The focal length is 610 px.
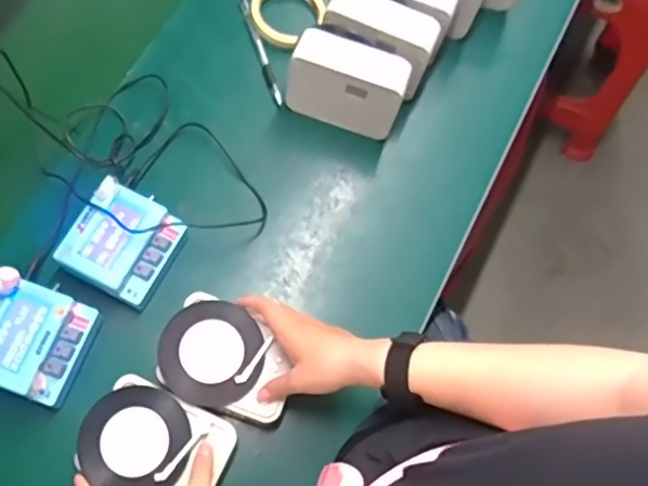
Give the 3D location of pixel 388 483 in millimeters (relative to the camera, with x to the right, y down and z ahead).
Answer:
(43, 163, 409)

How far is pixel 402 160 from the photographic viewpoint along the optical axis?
0.75 meters

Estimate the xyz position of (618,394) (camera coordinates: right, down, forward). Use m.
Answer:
(0.181, 0.094, 0.385)

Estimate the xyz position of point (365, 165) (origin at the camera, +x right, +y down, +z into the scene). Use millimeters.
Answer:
(48, -91, 728)

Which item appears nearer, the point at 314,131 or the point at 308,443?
the point at 308,443

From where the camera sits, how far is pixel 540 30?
3.120ft

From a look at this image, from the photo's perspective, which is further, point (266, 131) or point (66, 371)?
point (266, 131)

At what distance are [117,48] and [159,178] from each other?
0.942 ft

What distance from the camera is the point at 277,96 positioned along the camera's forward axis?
738 millimetres

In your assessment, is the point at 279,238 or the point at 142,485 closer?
the point at 142,485

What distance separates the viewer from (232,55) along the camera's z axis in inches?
29.49

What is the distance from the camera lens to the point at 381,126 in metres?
0.71

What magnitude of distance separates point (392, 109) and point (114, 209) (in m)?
0.32

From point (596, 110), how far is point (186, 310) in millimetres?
1263

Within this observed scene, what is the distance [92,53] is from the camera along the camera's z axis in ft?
2.77

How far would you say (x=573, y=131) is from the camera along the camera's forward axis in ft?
5.19

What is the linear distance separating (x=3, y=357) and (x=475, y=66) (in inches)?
25.55

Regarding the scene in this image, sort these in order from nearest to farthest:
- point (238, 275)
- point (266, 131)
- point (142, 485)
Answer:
point (142, 485)
point (238, 275)
point (266, 131)

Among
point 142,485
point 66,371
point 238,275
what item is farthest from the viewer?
point 238,275

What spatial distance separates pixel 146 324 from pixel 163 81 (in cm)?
28.7

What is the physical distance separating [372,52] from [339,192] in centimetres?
15.4

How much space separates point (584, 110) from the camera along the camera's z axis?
4.953 feet

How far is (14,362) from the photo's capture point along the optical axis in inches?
21.87
